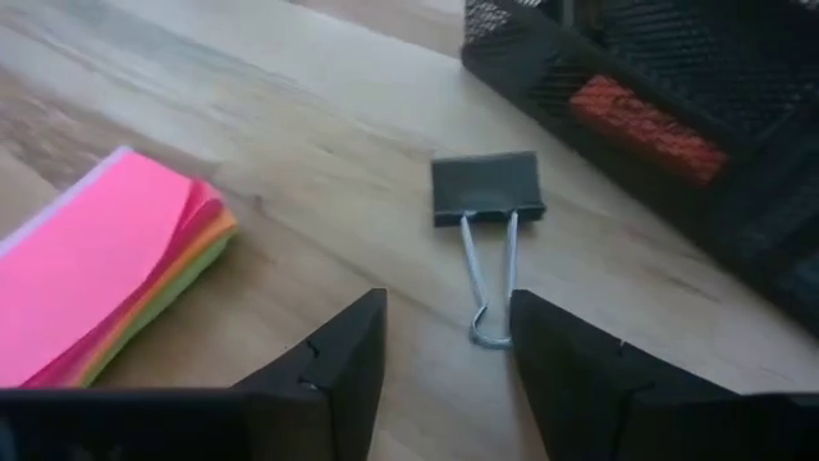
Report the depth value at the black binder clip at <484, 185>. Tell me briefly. Maybe 132 mm.
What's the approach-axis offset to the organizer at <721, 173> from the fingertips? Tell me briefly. About 18 mm.
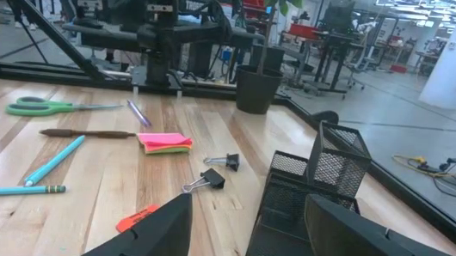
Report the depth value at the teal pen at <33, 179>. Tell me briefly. Maybe 327 mm.
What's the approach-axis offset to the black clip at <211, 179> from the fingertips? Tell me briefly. About 252 mm.
